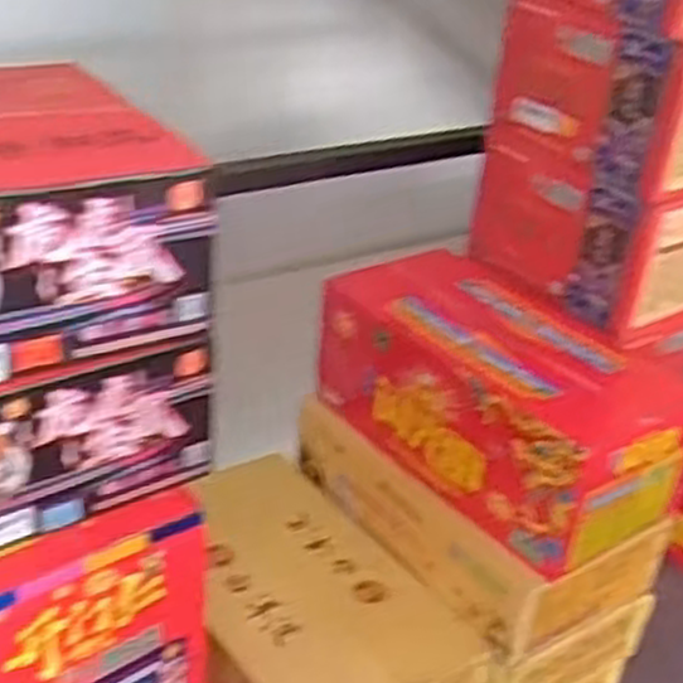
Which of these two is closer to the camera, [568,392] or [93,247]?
[93,247]

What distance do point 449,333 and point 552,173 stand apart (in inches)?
12.15

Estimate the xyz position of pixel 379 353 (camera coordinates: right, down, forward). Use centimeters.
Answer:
(6.4, 2.0, 165.1)

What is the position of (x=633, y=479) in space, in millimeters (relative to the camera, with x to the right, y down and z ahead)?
(422, 199, 1426)

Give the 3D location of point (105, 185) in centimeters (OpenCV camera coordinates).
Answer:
(-21.9, -14.4, 94.4)

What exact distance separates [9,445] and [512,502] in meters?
0.762

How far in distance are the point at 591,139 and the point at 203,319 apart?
766 mm

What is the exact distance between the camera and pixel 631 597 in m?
1.653

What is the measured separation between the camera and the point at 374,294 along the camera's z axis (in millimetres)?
1641

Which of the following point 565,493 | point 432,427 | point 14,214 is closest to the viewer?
point 14,214

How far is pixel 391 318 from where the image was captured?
1.624 meters

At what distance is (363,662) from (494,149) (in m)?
0.862

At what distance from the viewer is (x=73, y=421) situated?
1.031 meters

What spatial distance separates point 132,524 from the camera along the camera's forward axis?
3.738ft

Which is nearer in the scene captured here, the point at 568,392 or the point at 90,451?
the point at 90,451

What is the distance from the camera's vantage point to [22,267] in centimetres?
92.9

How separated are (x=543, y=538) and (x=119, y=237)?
0.797 metres

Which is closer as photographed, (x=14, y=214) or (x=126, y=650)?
(x=14, y=214)

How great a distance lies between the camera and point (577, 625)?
5.248ft

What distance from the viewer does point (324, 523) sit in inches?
68.72

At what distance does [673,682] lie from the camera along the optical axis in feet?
6.298

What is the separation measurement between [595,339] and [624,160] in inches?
11.27

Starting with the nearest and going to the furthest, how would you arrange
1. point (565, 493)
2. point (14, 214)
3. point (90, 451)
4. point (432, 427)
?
point (14, 214), point (90, 451), point (565, 493), point (432, 427)
